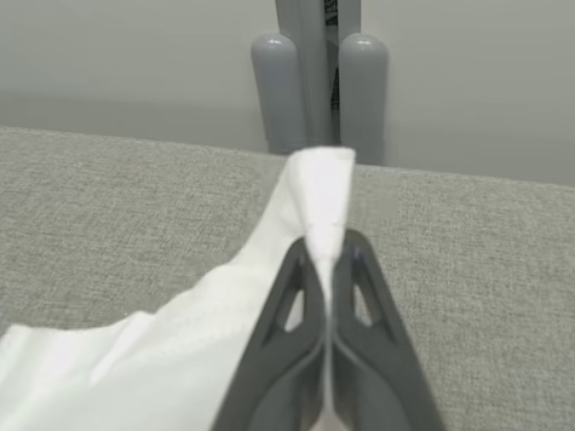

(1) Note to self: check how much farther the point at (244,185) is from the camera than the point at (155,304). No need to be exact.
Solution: The point at (244,185) is farther by 0.04 metres.
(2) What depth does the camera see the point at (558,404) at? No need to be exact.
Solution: Estimated at 0.15 metres.
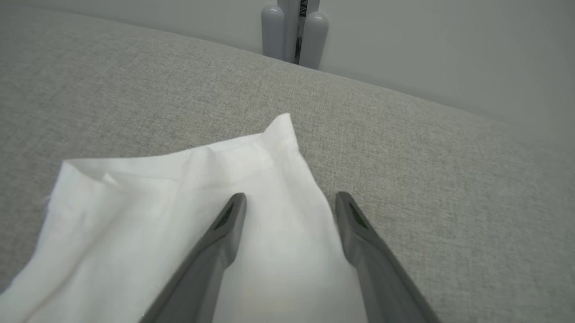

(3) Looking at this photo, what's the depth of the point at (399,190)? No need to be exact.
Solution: 0.11 metres, roughly.
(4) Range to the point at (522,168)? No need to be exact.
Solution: 0.12 metres or so.
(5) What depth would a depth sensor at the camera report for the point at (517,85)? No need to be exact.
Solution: Estimated at 0.34 metres.
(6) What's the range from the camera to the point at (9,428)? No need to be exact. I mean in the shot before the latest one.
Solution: Maybe 0.16 metres.
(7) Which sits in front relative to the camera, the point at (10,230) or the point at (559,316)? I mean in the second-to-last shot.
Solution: The point at (559,316) is closer.
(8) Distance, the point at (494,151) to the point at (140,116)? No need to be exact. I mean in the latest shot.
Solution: The distance is about 0.20 metres.
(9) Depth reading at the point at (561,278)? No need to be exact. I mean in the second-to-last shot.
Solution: 0.18 metres.
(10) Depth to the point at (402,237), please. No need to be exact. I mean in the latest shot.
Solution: It's about 0.10 metres away.
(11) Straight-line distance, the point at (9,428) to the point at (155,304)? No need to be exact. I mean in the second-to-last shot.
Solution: About 0.05 metres apart.
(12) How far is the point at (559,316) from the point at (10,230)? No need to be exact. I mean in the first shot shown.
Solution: Estimated: 0.18 metres.
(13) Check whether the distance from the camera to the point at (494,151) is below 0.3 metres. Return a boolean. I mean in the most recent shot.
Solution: True
